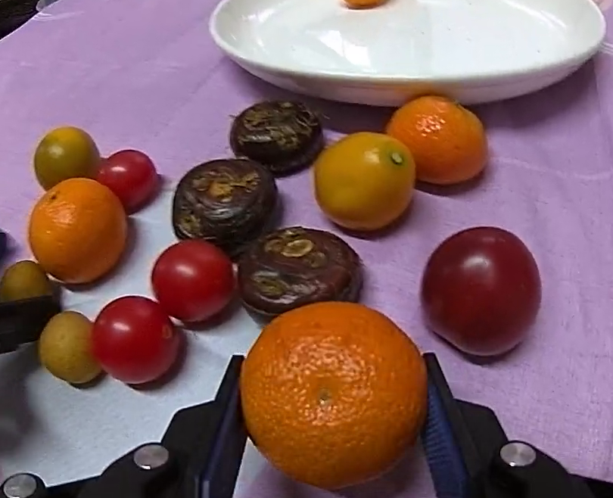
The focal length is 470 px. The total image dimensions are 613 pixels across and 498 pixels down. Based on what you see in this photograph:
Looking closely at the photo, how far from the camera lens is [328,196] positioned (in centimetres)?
17.2

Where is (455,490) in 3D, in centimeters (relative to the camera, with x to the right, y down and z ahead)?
(2.7, 4.5, 7.4)

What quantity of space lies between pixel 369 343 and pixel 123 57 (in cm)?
33.7

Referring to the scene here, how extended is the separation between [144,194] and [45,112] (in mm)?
174

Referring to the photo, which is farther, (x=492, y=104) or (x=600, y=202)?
(x=492, y=104)

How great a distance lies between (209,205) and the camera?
6.95 inches

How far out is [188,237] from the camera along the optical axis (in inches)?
6.94

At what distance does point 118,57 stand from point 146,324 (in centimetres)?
28.5

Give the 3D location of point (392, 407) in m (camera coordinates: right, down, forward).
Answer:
(0.018, 0.034, 0.096)

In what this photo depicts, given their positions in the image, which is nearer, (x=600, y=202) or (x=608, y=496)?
(x=608, y=496)

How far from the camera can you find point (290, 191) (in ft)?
0.67

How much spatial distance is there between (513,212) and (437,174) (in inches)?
1.40

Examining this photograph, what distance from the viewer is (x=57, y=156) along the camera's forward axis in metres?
0.21

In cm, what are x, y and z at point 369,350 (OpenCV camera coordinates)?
(1.4, 2.3, 10.2)

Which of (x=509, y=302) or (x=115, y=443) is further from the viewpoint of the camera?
(x=115, y=443)

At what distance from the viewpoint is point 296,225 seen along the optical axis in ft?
0.63

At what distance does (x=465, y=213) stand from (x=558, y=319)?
0.193 ft

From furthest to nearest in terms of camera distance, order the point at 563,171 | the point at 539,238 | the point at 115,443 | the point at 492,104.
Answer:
1. the point at 492,104
2. the point at 563,171
3. the point at 539,238
4. the point at 115,443

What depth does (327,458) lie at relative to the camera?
9.3 centimetres

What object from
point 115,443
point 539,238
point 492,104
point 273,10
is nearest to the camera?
point 115,443

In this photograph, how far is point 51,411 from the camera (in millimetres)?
152

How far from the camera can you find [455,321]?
129 millimetres

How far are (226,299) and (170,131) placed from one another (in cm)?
13.3
